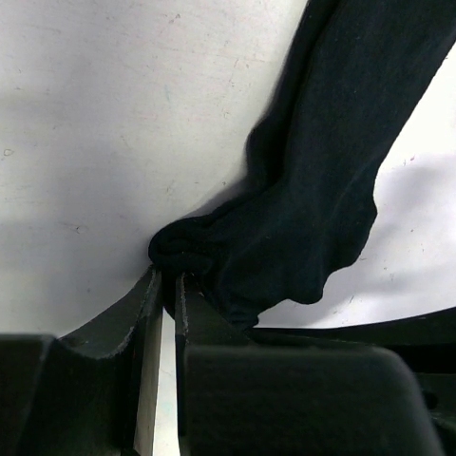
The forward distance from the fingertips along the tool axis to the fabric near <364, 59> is 65 mm.
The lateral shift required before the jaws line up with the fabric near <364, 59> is 77 mm right.
